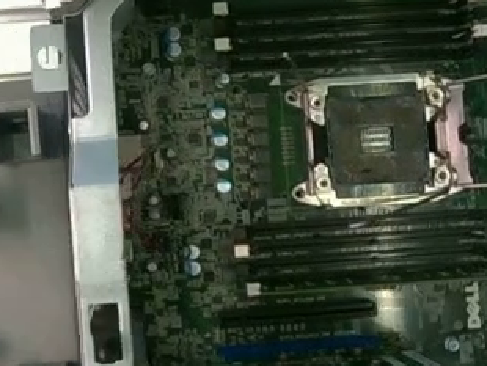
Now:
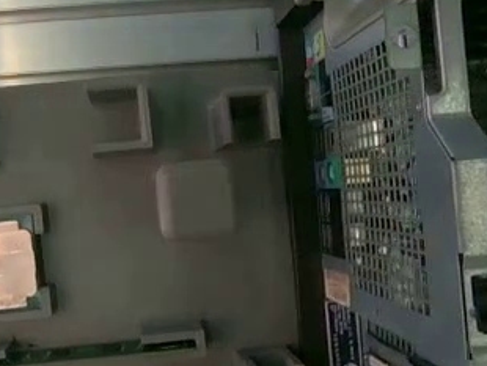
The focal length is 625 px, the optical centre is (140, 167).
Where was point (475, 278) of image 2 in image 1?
[91, 307]
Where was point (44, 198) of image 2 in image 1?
out of view
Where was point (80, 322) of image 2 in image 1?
out of view
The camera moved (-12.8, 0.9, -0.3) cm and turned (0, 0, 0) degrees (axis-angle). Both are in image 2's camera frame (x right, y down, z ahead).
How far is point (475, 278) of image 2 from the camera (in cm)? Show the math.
In image 1: (91, 307)
Lens distortion: small
Corrected for the turn = (91, 307) rotated by (0, 0, 0) degrees = (91, 307)
Disparity in x = 91 - 475 = -384 px
Pixels from centre = 91 - 140 = -49 px
Depth = (focal length × move right - pixels from centre × move ahead) / disparity = (625 × (-12.8) - (-49) × (-0.3)) / (-384) = (-8000 - 14.7) / (-384) = -8014.7 / (-384) = 20.9 cm
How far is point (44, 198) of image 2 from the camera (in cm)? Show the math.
In image 1: out of view, so can't triangulate
Estimated depth ≈ 36.7 cm
